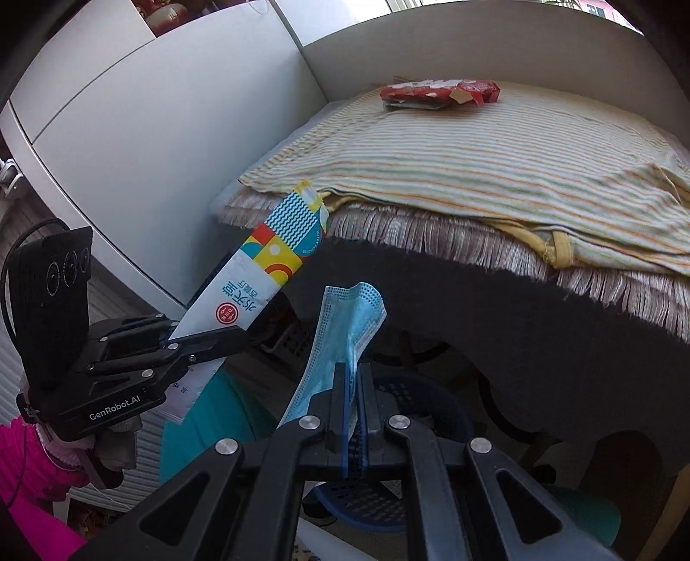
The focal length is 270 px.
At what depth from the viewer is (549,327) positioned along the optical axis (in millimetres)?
121

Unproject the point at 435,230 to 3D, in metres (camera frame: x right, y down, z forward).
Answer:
(0.052, -0.040, 0.146)

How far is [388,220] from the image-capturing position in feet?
0.542

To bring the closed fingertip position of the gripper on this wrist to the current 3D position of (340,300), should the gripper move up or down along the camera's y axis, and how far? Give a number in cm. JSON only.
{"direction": "up", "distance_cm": 3.6}

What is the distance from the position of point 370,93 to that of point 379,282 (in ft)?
1.522

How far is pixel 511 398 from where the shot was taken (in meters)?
0.232

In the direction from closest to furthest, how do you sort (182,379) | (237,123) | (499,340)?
(182,379)
(499,340)
(237,123)

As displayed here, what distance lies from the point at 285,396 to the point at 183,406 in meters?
0.829

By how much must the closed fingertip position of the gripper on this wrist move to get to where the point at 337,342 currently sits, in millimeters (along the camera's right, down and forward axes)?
(-6, -14, 10)

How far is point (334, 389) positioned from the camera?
3.95 inches

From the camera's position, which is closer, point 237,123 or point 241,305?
point 241,305

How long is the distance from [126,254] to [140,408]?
43.9cm

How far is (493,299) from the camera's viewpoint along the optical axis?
136mm

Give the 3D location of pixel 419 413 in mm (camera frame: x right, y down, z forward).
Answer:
(155, 243, 513)

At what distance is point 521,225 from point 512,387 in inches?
7.00

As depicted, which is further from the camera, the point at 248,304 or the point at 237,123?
the point at 237,123

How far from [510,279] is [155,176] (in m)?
0.550

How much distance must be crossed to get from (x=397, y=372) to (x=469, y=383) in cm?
34.3

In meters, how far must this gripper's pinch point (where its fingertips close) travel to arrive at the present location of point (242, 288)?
0.086

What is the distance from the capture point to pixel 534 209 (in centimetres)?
11.6

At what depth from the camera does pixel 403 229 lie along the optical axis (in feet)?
0.518

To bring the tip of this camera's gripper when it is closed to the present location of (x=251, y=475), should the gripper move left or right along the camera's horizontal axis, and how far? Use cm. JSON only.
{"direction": "left", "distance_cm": 2.9}

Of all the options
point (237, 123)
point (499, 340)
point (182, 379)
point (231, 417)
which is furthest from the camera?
point (237, 123)

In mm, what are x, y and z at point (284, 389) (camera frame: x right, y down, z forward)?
(-232, 336, 927)

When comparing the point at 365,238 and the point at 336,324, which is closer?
the point at 336,324

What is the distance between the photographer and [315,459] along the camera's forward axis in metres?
0.069

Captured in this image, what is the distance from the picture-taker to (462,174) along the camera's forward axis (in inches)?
5.99
